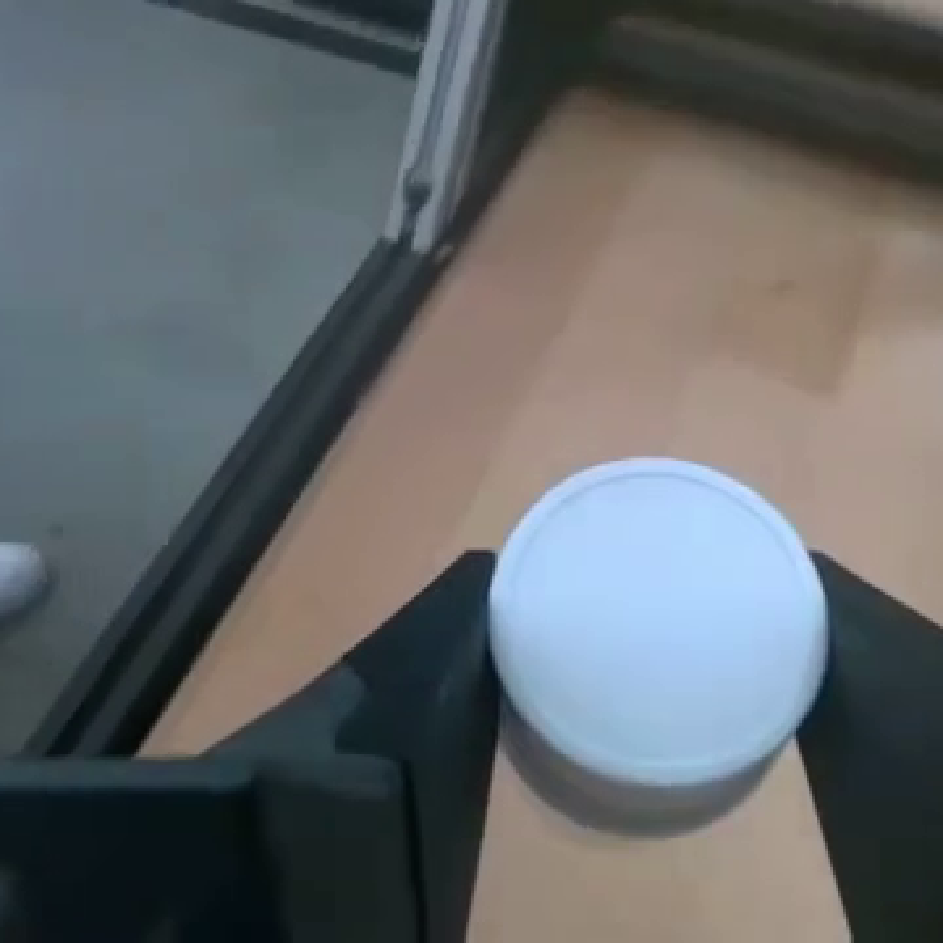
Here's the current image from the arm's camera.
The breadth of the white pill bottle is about 33 mm.
